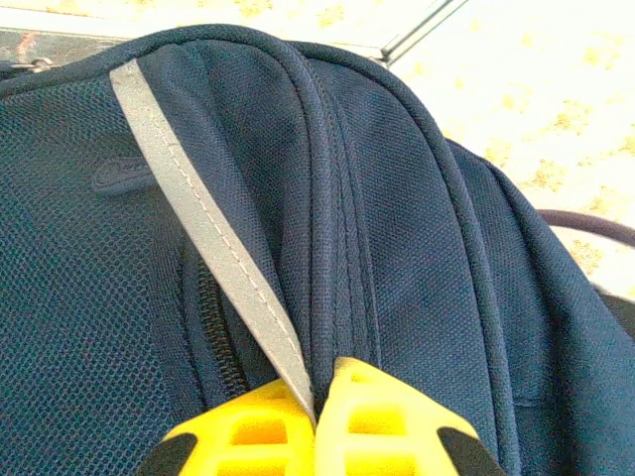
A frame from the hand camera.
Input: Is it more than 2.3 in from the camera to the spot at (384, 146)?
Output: Yep
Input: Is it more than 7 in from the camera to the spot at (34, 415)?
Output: Nope
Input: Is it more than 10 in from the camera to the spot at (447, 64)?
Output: Yep
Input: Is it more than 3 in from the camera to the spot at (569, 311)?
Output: Yep
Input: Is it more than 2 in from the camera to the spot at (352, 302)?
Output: Yep
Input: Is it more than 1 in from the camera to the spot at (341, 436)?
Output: Yep
